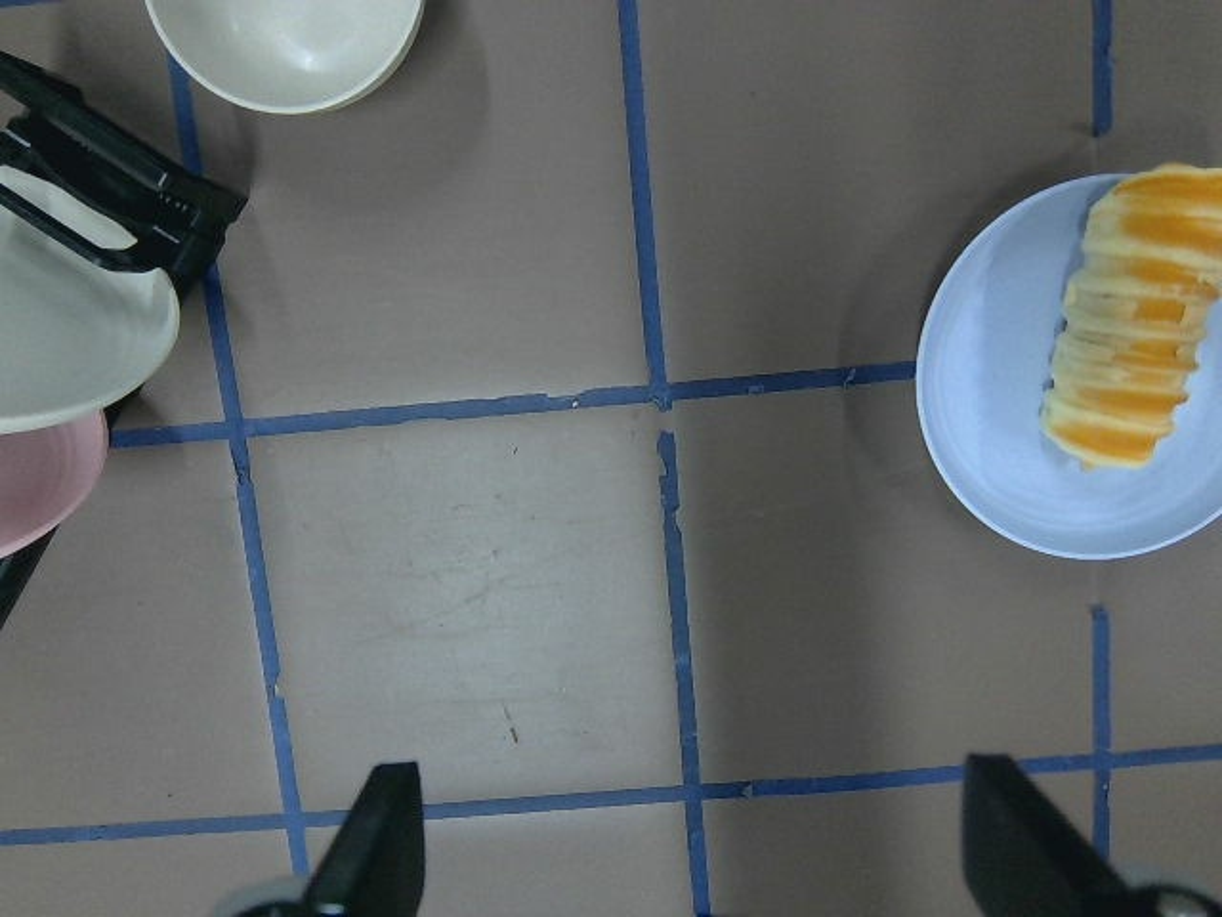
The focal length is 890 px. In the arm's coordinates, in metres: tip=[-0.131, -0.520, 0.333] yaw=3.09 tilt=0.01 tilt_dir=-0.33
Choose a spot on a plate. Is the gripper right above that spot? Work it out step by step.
Plate: pixel (995, 314)
Where the gripper would land: (650, 497)
Offset right in the image: about 0.187 m
Offset up in the image: about 0.097 m
Image right, in the arm's axes = (cos(yaw), sin(yaw)) = (cos(3.09), sin(3.09)) = (-0.999, 0.052)
Image up, in the arm's axes = (-sin(yaw), cos(yaw)) = (-0.052, -0.999)
Move = offset right * image right + offset up * image up = 0.187 * (-0.999, 0.052) + 0.097 * (-0.052, -0.999) = (-0.192, -0.087) m
New position = tip + move = (-0.131, -0.520) + (-0.192, -0.087) = (-0.323, -0.607) m
Length of the move = sqrt((-0.192)^2 + (-0.087)^2) = 0.211 m
Lined up (within 0.02 m)? 0.211 >= 0.02, so no
